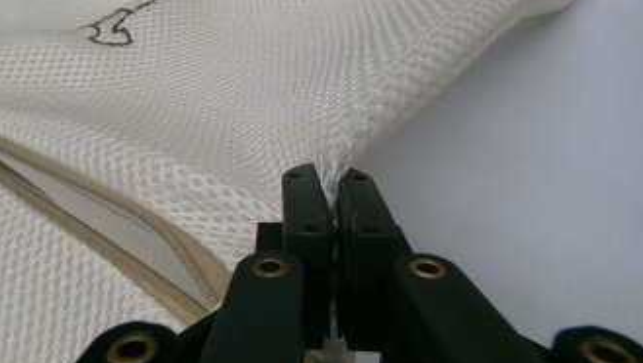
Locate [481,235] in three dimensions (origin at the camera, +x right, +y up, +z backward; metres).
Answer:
(0.060, -0.020, -0.165)

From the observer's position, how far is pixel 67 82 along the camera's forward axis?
0.187 metres

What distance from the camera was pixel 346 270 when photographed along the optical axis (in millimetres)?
80

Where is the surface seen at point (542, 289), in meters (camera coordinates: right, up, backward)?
(0.075, -0.037, -0.151)

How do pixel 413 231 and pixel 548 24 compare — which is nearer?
pixel 413 231

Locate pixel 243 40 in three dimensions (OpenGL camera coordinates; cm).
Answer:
(-3.8, 6.8, -20.1)

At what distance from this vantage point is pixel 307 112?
161 millimetres

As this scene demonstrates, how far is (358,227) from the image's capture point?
8.0 centimetres

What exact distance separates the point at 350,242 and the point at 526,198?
11.7 centimetres

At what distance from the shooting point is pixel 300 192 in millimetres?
94

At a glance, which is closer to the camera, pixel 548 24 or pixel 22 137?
pixel 22 137

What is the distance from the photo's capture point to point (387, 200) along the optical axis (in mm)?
178

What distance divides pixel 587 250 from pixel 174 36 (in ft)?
0.648

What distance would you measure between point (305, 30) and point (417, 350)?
165 millimetres

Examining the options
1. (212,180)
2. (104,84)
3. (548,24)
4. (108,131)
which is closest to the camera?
(212,180)

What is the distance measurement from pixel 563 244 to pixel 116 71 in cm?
20.0

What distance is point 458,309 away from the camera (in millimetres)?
63

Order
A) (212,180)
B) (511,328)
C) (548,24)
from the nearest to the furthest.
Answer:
1. (511,328)
2. (212,180)
3. (548,24)

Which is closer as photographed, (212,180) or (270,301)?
(270,301)

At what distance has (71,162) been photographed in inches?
5.66

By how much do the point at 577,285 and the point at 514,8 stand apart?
107mm

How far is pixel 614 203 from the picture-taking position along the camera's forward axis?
0.165 m

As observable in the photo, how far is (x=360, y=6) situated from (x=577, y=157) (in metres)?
0.110
